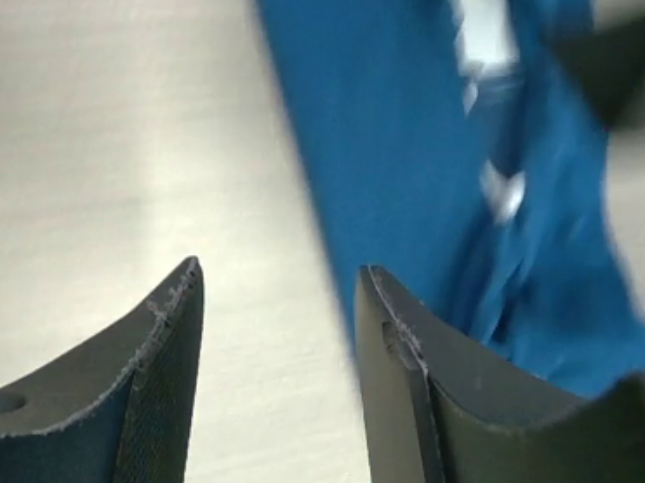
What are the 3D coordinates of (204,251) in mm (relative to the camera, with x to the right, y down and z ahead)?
(-64, 5, 366)

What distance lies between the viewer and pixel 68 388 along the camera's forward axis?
7.9 centimetres

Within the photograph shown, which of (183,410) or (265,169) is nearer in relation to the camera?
(183,410)

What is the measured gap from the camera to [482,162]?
16.68 inches

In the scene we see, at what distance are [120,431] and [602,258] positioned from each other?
43.3 cm

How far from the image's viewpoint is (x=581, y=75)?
274 mm

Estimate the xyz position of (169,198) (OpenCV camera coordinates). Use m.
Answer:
(-0.080, -0.023, 0.355)

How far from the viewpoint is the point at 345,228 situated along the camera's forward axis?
0.394 metres

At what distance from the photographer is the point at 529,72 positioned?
1.405ft

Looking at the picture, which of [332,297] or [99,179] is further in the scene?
[332,297]

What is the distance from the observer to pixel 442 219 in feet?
1.368

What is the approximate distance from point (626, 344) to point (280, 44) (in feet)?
0.944

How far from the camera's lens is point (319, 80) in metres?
0.377

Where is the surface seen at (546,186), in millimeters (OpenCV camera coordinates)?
(144, -36, 443)

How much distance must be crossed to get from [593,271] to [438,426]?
408 mm

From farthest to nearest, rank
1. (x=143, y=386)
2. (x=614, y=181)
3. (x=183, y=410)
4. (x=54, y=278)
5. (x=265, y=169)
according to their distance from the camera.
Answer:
1. (x=614, y=181)
2. (x=265, y=169)
3. (x=54, y=278)
4. (x=183, y=410)
5. (x=143, y=386)

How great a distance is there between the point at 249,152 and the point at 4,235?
131 millimetres

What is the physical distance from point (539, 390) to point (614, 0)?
17.46 inches

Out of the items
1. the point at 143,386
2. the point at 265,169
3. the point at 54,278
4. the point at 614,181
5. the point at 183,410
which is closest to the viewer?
the point at 143,386

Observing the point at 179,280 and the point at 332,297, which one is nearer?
the point at 179,280

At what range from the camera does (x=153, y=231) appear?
35.5 centimetres

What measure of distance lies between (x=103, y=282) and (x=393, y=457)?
27.9 centimetres

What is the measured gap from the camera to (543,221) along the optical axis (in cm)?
44.4
